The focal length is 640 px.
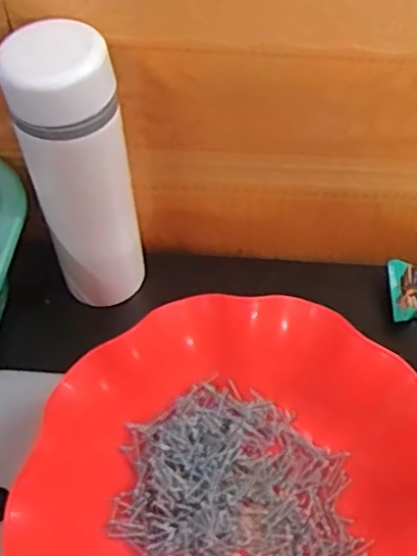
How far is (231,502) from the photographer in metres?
0.385

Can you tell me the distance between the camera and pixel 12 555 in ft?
1.058

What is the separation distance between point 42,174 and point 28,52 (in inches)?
3.29

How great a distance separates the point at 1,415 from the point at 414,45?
34.3cm

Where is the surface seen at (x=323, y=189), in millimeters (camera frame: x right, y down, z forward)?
(84, -64, 452)

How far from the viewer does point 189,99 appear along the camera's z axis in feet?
1.313

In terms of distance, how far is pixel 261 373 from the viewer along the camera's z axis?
417 millimetres

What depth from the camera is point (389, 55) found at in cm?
34.9

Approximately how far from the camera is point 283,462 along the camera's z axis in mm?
401

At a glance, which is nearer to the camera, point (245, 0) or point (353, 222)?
point (245, 0)

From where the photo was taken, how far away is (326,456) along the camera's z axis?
398 millimetres

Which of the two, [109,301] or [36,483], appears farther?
[109,301]

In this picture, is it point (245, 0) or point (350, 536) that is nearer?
point (245, 0)

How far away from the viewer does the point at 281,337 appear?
1.325ft

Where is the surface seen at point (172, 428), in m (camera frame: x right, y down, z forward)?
(-0.021, 0.092, 0.406)

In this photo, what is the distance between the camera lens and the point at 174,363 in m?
0.412

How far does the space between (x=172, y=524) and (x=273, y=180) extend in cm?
22.7

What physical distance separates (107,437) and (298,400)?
120 millimetres

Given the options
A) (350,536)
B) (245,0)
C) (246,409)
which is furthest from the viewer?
(246,409)

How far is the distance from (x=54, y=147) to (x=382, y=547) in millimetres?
285

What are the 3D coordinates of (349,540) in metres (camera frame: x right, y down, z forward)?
(0.081, 0.148, 0.372)

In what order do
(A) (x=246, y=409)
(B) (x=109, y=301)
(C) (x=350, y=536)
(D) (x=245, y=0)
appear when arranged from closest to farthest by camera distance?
(D) (x=245, y=0)
(C) (x=350, y=536)
(A) (x=246, y=409)
(B) (x=109, y=301)

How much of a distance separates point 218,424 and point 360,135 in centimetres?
20.5
